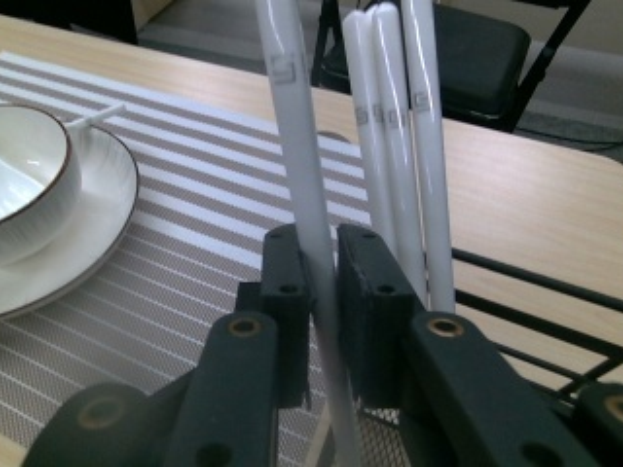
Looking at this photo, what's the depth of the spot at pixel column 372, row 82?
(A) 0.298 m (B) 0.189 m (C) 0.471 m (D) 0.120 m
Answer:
D
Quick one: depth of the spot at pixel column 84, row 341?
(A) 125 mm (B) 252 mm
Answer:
B
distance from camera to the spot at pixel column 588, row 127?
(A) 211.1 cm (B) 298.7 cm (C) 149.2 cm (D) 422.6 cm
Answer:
C
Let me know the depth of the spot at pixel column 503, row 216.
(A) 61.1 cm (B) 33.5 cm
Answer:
B
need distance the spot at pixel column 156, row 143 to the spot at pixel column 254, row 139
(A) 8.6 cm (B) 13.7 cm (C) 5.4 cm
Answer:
A
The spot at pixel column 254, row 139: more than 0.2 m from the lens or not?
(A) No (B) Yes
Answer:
B
